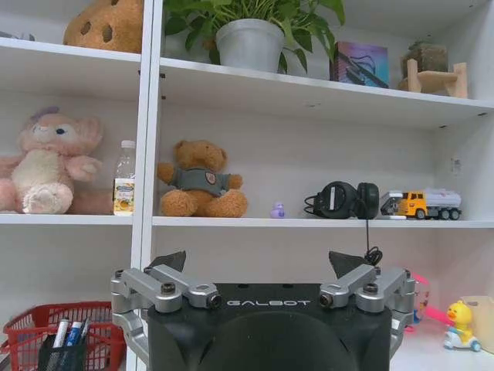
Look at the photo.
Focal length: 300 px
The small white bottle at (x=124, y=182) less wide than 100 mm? Yes
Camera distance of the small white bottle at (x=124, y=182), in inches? About 25.4 in from the camera.
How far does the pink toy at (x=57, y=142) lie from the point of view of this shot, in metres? 0.704 m or so.
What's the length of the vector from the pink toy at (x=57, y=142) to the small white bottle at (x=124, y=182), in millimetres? Straight line: 213 mm.
